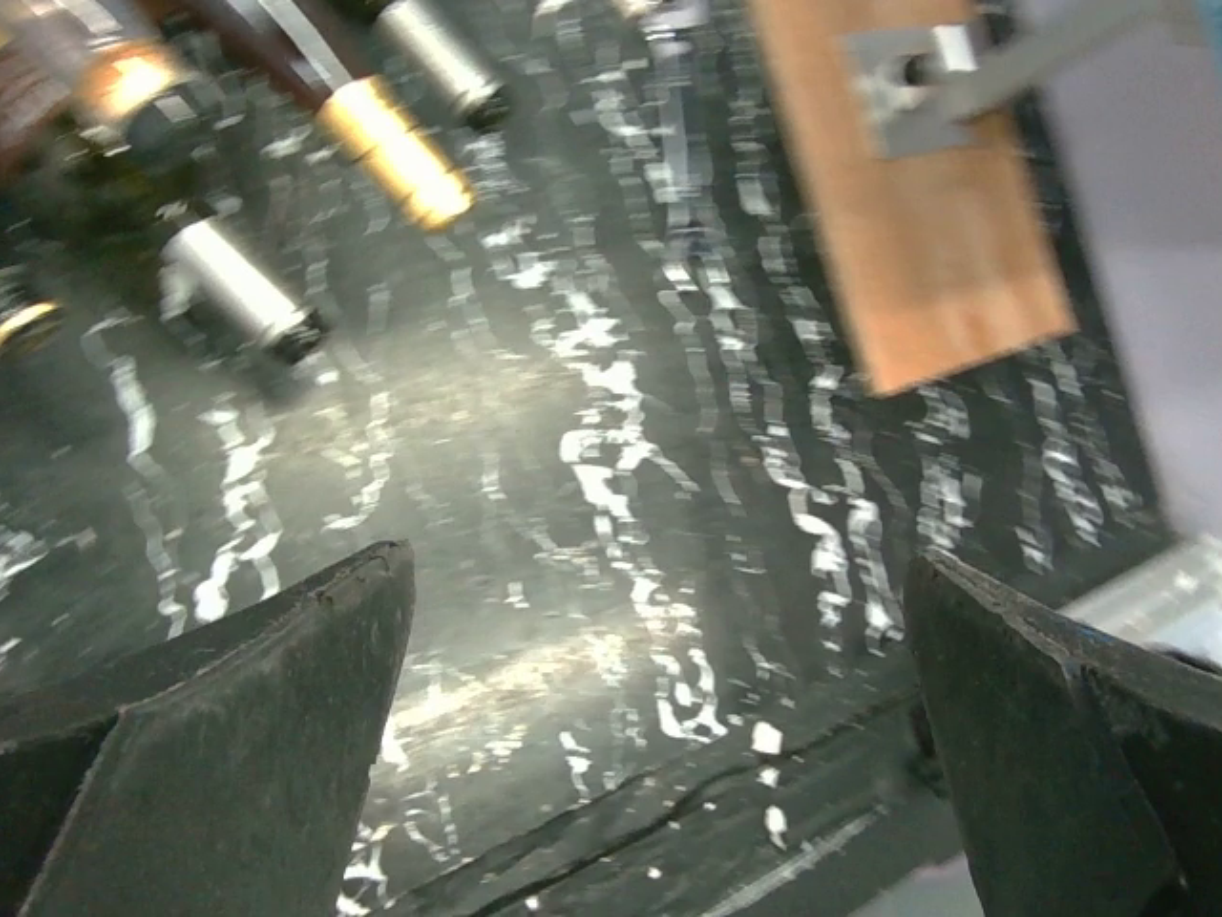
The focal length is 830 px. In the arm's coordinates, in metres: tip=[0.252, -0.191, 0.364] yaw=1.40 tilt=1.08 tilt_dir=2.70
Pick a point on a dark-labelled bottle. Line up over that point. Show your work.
Dark-labelled bottle: pixel (316, 58)
Spot straight below the gripper: (384, 578)
Offset right in the image: about -0.057 m
Offset up in the image: about 0.201 m
Image right, in the arm's axes = (cos(yaw), sin(yaw)) = (cos(1.40), sin(1.40)) = (0.170, 0.985)
Image up, in the arm's axes = (-sin(yaw), cos(yaw)) = (-0.985, 0.170)
Move = offset right * image right + offset up * image up = -0.057 * (0.170, 0.985) + 0.201 * (-0.985, 0.170) = (-0.208, -0.022) m
New position = tip + move = (0.252, -0.191) + (-0.208, -0.022) = (0.044, -0.213) m
Length of the move = sqrt((-0.208)^2 + (-0.022)^2) = 0.209 m
Lined up before the move (within 0.02 m)? 0.209 >= 0.02, so no
